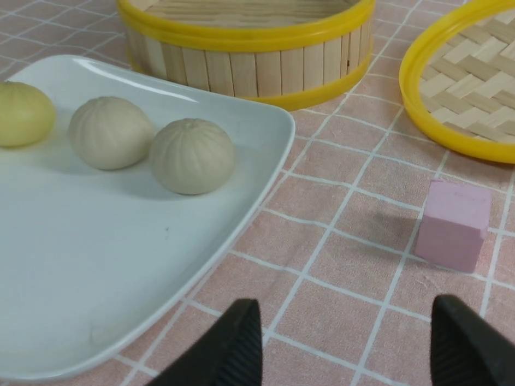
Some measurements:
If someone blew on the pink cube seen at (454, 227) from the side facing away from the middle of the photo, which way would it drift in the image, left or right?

Left

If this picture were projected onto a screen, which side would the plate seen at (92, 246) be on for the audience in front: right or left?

Left

